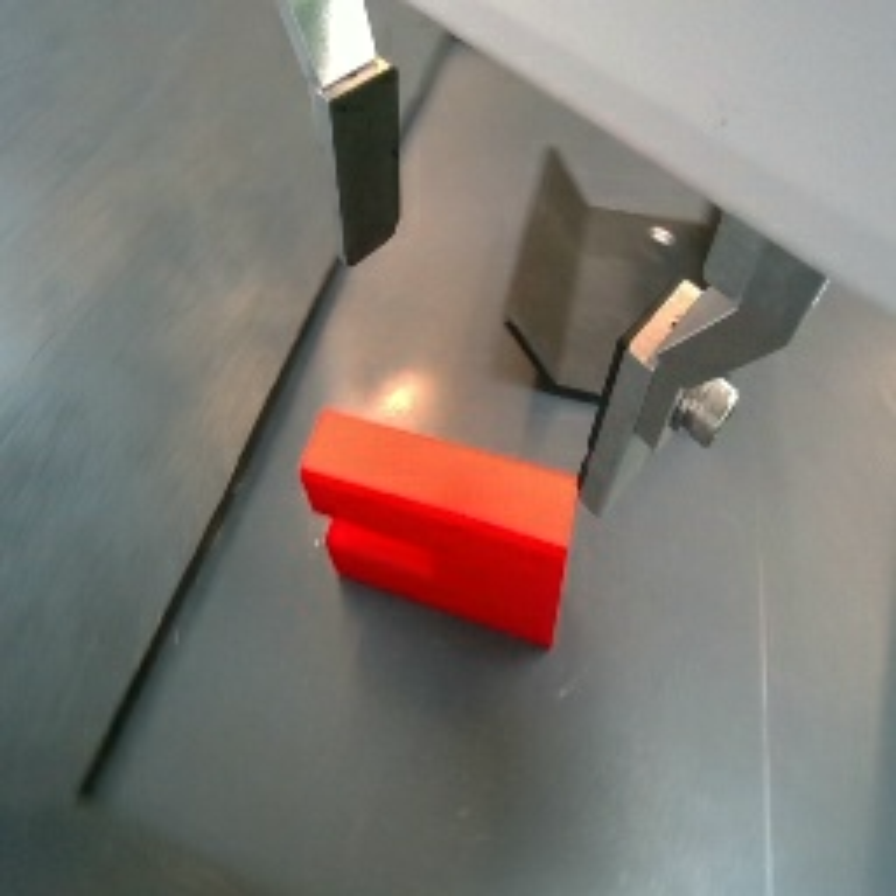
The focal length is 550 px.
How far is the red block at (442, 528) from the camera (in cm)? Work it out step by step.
True size ≈ 9.7 cm
Opposite edges: (310, 493), (564, 562)
Size in pixels = √((564 − 310)² + (562 − 493)²) = 263 px
Depth = focal length × true size / size in pixels = 550 × 9.7 / 263 = 20.3 cm
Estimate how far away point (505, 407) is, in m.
0.291
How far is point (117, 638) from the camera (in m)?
0.228
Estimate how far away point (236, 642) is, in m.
0.243
